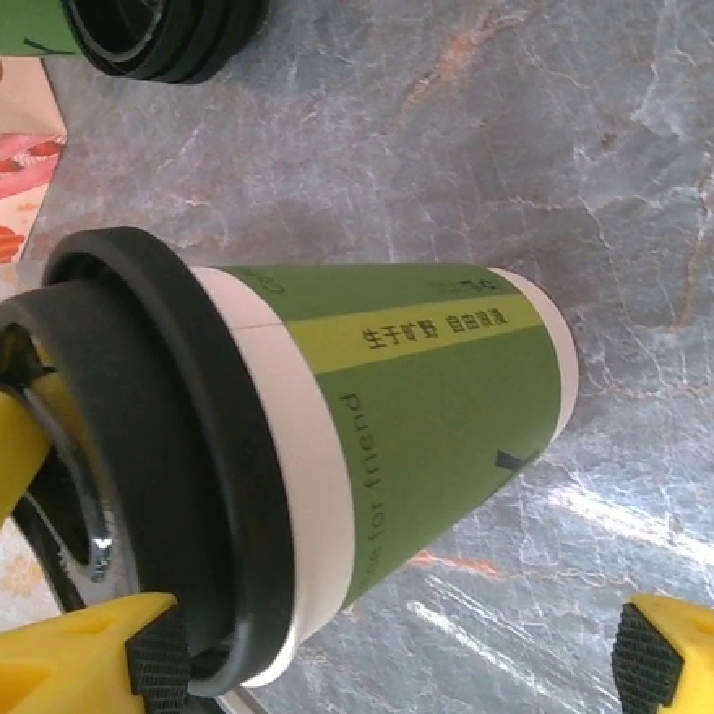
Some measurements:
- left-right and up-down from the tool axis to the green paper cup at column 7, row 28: left 18.7 cm, then up 9.4 cm
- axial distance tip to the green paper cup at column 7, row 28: 27.5 cm
